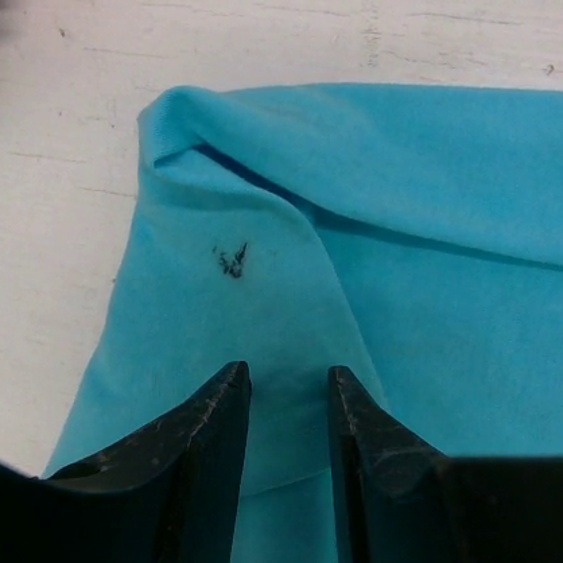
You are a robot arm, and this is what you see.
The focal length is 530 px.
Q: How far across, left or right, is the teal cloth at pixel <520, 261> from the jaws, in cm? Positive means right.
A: +7
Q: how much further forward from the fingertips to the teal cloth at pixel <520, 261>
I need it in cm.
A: 3
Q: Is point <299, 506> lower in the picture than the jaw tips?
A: yes
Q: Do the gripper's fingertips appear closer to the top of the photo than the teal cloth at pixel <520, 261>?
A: no
